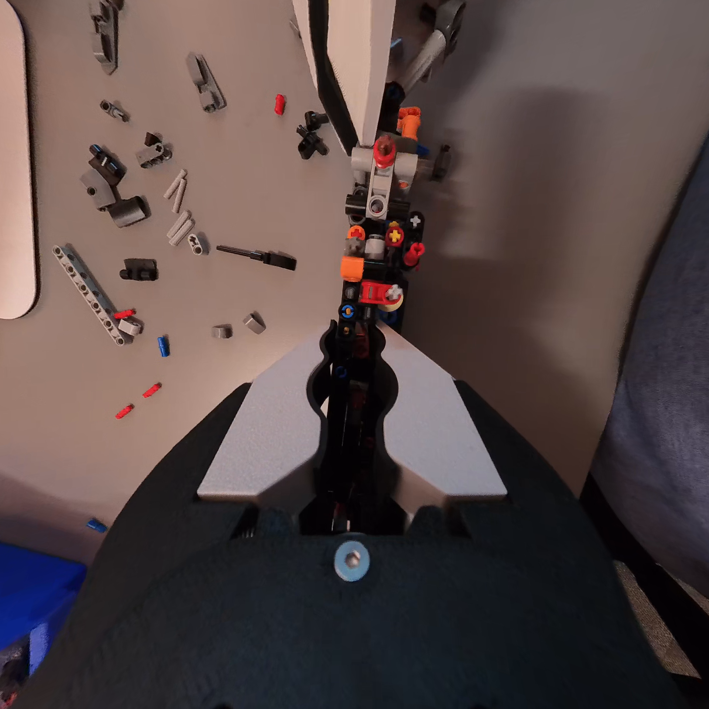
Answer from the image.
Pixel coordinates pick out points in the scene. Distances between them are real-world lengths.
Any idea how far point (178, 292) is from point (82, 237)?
Around 3.4 in, point to point.
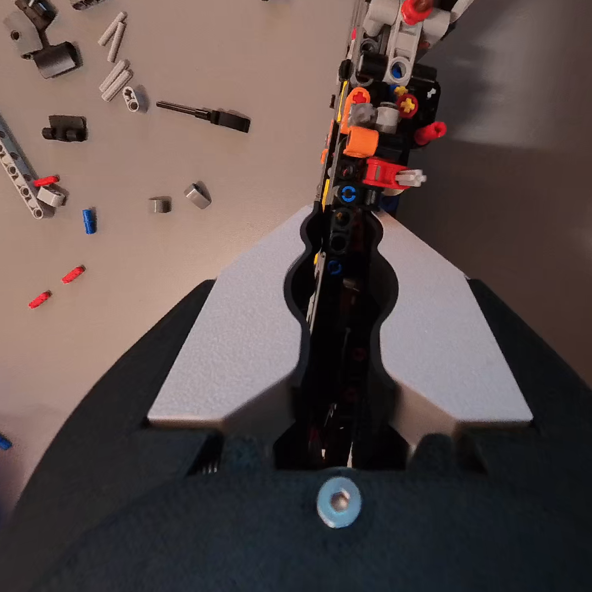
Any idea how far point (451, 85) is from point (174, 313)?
Around 7.4 in, point to point.
